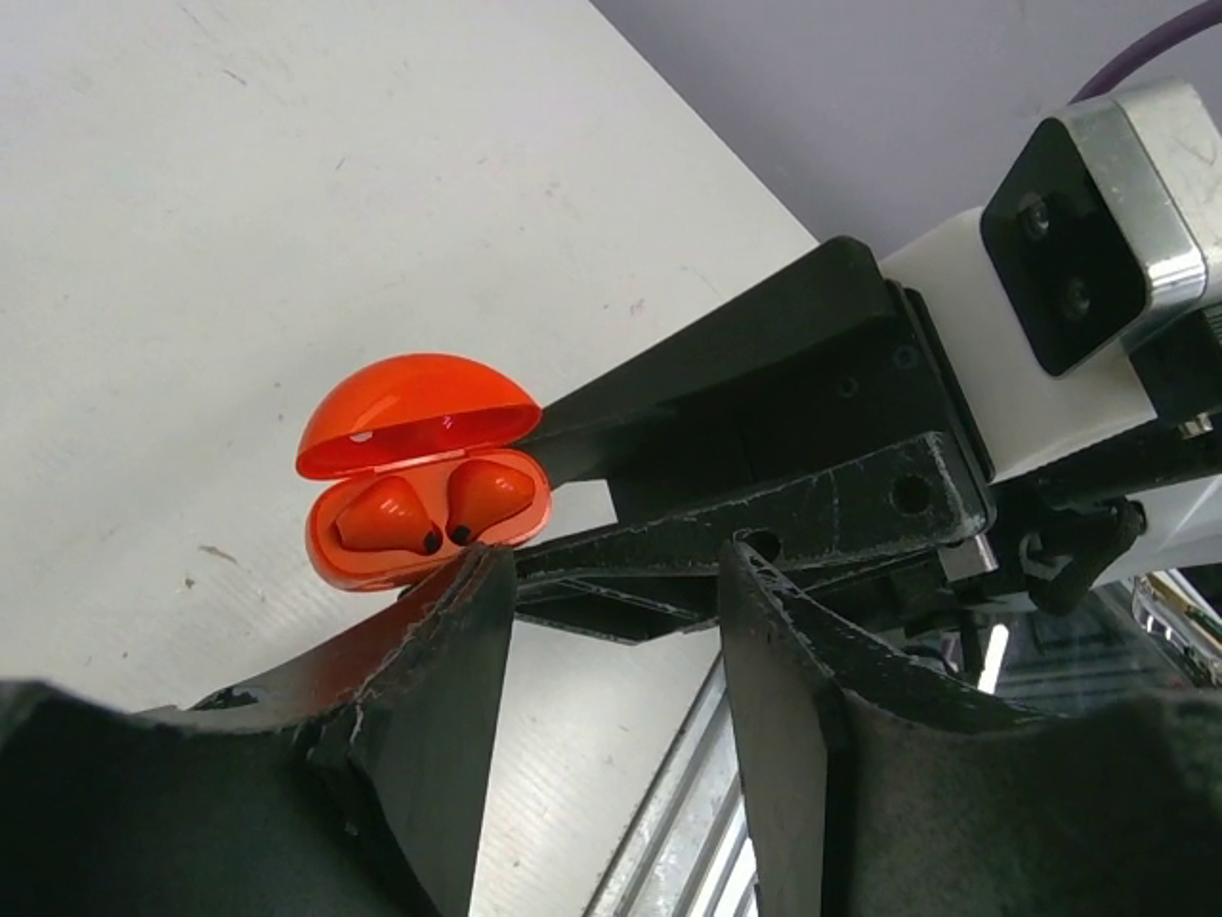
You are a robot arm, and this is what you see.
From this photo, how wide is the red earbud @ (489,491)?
about 17 mm

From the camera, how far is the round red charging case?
about 135 mm

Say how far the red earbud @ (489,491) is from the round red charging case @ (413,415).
about 23 mm

